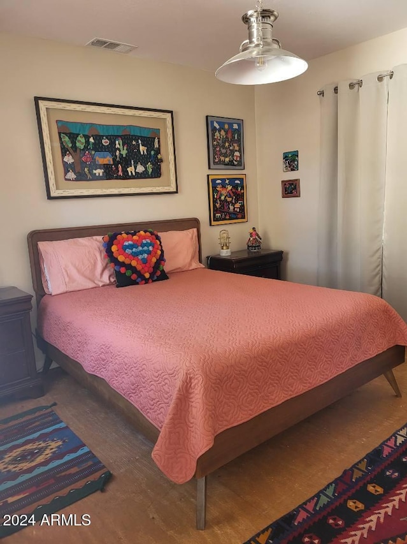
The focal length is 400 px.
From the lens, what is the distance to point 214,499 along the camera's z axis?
69.7 inches

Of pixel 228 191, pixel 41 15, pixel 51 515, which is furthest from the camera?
pixel 228 191

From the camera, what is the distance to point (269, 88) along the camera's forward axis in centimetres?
418

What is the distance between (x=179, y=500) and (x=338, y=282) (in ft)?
8.30

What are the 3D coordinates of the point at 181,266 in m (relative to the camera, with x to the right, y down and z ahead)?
(-0.19, -0.05, 3.55)

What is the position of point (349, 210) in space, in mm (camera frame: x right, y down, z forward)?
(1306, -547, 3554)

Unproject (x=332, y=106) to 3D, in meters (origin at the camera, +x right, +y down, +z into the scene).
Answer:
(1.17, -1.50, 3.59)

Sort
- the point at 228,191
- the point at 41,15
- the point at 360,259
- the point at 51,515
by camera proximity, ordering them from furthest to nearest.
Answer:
the point at 228,191, the point at 360,259, the point at 41,15, the point at 51,515

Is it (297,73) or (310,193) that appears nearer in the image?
(297,73)

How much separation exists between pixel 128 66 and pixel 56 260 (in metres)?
1.78

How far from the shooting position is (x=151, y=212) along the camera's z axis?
11.9 ft

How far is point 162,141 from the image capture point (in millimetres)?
3619

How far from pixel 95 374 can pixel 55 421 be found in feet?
2.03

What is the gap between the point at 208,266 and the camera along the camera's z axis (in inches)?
161

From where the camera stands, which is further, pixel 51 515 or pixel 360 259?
pixel 360 259

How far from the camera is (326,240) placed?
3771 mm

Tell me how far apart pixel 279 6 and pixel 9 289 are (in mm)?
2679

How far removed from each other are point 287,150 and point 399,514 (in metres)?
3.36

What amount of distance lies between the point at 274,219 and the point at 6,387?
119 inches

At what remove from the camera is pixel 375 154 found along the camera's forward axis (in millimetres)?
3343

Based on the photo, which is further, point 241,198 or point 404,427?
point 241,198

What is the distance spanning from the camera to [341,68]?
3538 mm

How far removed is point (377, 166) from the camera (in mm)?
3347
